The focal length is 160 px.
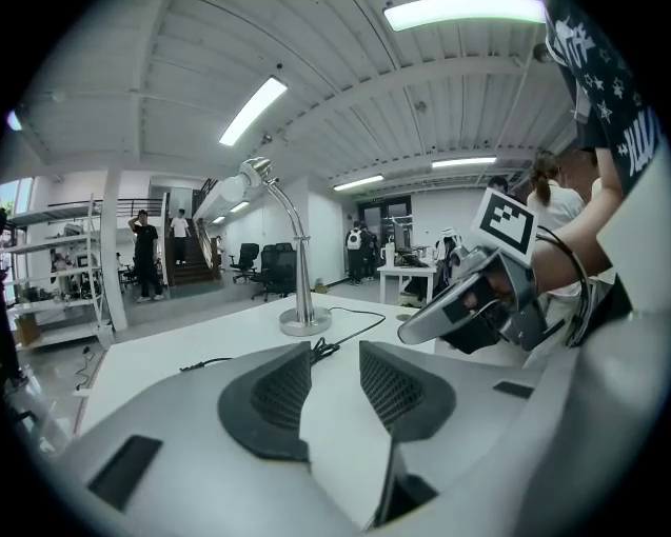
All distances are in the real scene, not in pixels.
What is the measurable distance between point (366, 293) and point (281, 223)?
8.704ft

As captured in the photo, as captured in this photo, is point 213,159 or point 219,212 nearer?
point 213,159

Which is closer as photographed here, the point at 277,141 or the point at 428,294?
the point at 428,294

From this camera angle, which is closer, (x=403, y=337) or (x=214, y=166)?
(x=403, y=337)

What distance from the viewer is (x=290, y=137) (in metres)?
1.857

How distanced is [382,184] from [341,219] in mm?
1462

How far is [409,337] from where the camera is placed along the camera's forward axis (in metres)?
0.158

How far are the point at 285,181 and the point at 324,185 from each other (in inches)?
39.03

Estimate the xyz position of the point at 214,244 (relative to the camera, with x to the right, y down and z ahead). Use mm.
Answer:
(-3633, -701, 4062)

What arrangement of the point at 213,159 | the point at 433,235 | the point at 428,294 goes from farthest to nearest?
the point at 433,235 → the point at 213,159 → the point at 428,294

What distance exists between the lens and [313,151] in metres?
2.513

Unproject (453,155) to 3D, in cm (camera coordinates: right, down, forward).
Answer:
(223.4, -214.0, 219.2)

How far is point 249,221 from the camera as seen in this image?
4.522 m

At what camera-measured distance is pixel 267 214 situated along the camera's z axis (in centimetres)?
406.9

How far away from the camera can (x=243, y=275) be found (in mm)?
3839

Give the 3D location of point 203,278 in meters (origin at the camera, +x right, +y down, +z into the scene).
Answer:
(-3.805, 0.303, 3.822)

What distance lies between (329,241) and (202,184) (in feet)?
16.475

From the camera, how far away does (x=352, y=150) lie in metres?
2.533

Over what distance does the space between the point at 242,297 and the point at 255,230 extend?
2143 millimetres

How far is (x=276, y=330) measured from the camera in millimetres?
408

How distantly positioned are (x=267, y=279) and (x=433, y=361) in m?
3.030

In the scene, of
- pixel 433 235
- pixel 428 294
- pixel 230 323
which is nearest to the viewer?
pixel 230 323

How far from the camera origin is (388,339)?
0.347 meters
